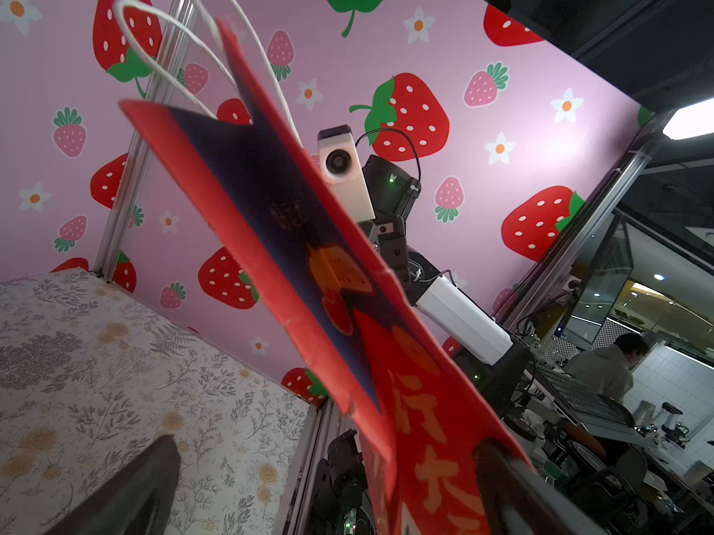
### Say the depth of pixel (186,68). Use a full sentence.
Pixel (186,68) is at a depth of 69.4 cm.

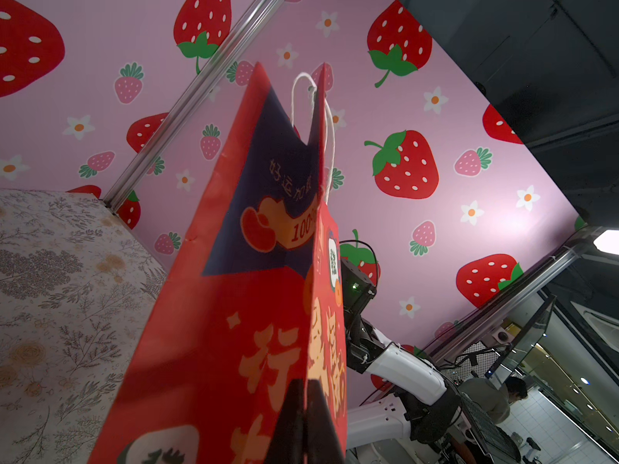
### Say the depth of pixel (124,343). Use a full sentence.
Pixel (124,343) is at a depth of 49.9 cm.

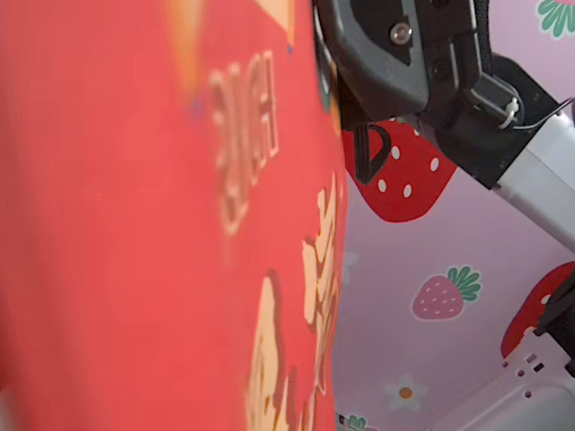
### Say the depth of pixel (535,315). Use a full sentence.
Pixel (535,315) is at a depth of 71.4 cm.

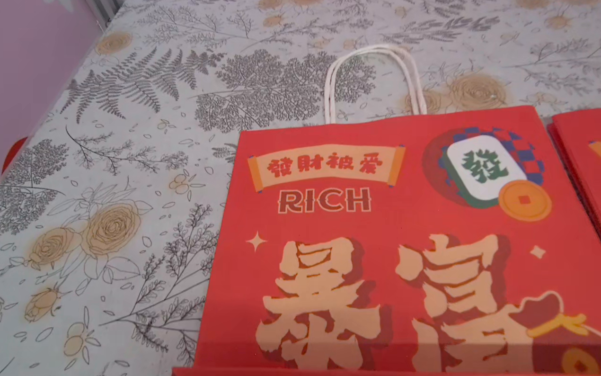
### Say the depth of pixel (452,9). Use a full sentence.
Pixel (452,9) is at a depth of 29.9 cm.

